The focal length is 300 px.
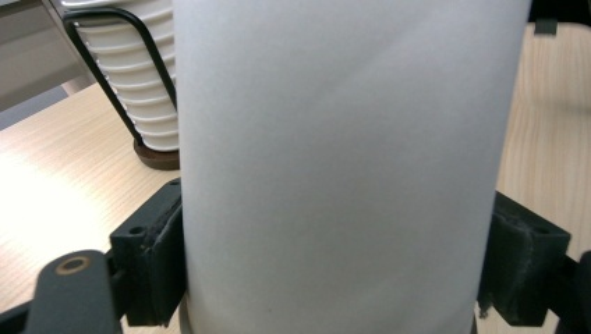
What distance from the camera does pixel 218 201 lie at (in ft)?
0.190

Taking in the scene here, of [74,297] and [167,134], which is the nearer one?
[74,297]

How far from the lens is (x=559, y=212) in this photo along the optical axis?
0.588 feet

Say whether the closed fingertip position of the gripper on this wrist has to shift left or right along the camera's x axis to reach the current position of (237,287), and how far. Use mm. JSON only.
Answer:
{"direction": "left", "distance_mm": 21}

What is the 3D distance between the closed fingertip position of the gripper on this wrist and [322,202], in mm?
63

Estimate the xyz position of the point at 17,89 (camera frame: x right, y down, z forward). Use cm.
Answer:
(-119.5, -33.5, 129.0)

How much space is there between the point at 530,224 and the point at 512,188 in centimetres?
16.6

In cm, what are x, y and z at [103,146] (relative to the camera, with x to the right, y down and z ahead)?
(-20.2, -2.2, 31.7)

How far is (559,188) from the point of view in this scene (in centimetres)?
19.1

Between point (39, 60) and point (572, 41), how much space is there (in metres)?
1.774

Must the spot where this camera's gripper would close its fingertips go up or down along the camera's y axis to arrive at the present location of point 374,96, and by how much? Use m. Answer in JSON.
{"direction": "up", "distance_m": 0.018}

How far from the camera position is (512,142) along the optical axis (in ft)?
0.748

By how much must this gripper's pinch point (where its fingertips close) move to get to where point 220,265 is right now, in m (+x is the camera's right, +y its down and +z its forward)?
(-0.025, 0.012, -0.053)

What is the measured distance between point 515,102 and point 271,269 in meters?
0.297

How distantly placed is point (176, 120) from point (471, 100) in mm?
236

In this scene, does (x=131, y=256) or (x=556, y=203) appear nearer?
(x=131, y=256)

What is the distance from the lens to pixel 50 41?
1334 millimetres

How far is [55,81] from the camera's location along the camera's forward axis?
1.384 metres

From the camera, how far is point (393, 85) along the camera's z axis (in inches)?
1.75

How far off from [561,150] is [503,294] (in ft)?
0.689

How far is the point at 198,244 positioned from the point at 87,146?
0.330 m

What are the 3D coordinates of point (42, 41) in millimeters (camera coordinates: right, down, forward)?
(-1106, -554, 1312)

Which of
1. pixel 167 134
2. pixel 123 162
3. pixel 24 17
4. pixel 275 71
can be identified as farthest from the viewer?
pixel 24 17

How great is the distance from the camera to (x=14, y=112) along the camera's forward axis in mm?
1346

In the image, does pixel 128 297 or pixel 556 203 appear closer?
pixel 128 297

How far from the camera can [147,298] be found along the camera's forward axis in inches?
2.71

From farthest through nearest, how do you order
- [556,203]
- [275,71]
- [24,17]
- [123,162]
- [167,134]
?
[24,17]
[123,162]
[167,134]
[556,203]
[275,71]
